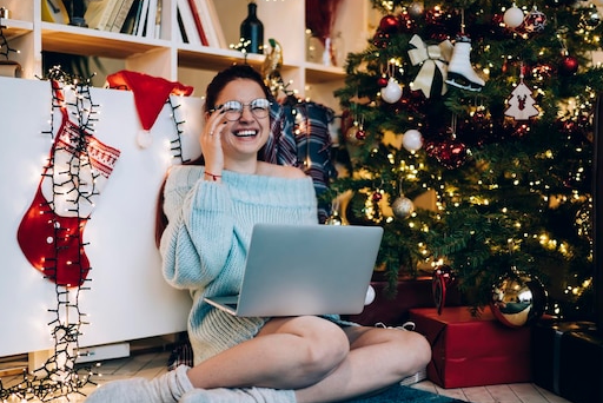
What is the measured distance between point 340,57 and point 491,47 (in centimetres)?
113

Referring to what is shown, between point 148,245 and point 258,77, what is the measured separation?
59cm

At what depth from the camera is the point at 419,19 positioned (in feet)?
7.41

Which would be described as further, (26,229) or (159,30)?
(159,30)

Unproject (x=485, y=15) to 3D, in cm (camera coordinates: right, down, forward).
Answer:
(61, -61, 220)

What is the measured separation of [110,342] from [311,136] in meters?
1.01

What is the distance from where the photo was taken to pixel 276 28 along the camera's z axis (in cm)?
291

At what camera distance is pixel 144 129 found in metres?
1.95

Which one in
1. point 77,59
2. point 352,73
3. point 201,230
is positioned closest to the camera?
point 201,230

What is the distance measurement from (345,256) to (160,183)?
72cm

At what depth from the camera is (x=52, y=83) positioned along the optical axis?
1781mm

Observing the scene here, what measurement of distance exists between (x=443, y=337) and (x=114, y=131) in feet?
3.58

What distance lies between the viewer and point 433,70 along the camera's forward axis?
210 cm

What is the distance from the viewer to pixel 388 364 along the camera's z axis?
5.33 ft

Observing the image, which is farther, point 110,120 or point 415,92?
point 415,92

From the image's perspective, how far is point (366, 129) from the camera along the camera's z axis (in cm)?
225

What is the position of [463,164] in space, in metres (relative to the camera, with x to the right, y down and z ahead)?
(0.53, -0.12, 2.18)

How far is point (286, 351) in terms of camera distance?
146 cm

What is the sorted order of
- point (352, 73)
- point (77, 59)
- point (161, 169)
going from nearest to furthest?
point (161, 169), point (352, 73), point (77, 59)

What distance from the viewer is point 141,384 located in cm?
155

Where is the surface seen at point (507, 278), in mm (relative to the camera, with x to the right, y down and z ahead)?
(582, 218, 1871)

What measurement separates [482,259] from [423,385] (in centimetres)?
40

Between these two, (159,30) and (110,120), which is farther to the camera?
(159,30)
